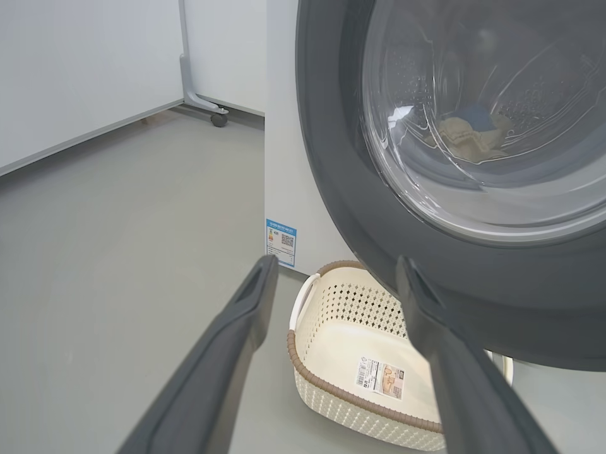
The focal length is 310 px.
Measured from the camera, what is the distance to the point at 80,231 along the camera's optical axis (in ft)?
2.400

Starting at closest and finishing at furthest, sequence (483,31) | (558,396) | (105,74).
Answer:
(483,31) < (558,396) < (105,74)

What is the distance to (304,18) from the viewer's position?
33.6 cm

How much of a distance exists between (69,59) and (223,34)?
44.4 cm

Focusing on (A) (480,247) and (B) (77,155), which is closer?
(A) (480,247)

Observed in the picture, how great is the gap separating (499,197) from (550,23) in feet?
0.695

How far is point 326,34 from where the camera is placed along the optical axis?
341mm

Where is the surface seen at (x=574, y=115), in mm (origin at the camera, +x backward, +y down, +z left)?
(-331, -136, -329)

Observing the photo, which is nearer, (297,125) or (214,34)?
(297,125)

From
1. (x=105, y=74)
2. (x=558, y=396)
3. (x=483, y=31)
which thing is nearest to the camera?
(x=483, y=31)

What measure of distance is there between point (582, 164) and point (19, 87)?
109.7 cm

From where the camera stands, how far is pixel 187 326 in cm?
56.8

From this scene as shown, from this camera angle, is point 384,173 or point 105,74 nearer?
point 384,173

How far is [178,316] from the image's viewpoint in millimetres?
581

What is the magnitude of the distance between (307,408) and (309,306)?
0.152 metres

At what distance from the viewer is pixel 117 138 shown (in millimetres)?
1095

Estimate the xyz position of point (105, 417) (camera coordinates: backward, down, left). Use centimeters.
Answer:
(-45.3, 26.7, 27.5)

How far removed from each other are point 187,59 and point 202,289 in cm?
90.7

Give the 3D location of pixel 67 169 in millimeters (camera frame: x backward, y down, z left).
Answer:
(-922, -164, 666)

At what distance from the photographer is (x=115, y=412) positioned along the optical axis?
460mm

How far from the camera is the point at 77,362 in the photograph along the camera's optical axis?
509 millimetres

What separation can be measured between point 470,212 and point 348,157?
18.6 centimetres

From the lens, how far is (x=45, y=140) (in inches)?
33.03
